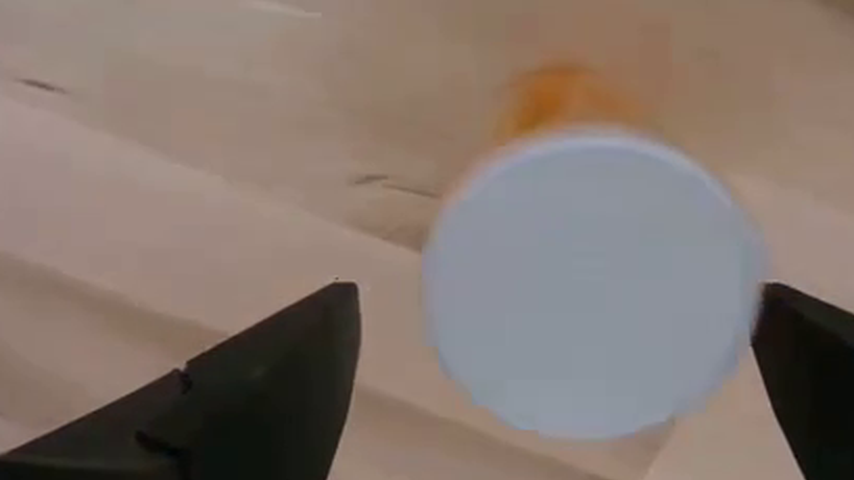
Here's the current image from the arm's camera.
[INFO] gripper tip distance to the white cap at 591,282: 1.0 inches
